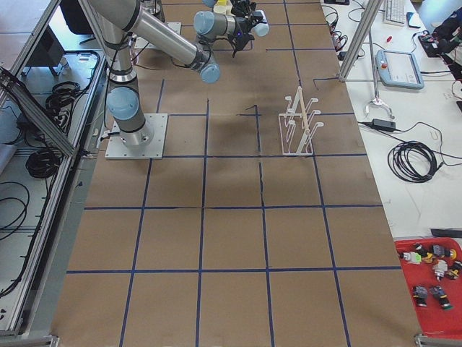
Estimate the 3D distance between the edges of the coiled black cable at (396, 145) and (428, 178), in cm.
19.8
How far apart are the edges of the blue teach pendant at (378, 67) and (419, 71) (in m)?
0.227
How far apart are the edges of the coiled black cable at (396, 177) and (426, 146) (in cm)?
23.2
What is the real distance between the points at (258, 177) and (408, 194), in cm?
66.4
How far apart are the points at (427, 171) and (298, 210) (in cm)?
66.2
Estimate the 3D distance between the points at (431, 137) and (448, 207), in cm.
36.8
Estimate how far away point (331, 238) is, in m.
0.993
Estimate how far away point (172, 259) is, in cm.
96.4
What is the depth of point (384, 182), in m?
1.194
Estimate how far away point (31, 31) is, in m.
1.592
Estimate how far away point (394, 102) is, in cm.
142.9
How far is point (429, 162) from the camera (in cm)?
123.3
